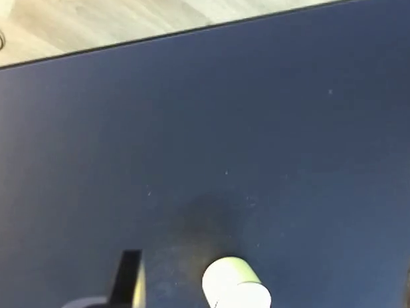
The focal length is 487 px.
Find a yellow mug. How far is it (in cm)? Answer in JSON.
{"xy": [234, 294], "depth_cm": 73.2}
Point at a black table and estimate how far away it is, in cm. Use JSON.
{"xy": [24, 172], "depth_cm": 65.8}
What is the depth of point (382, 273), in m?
0.925
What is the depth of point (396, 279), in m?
0.943
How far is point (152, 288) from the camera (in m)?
0.803
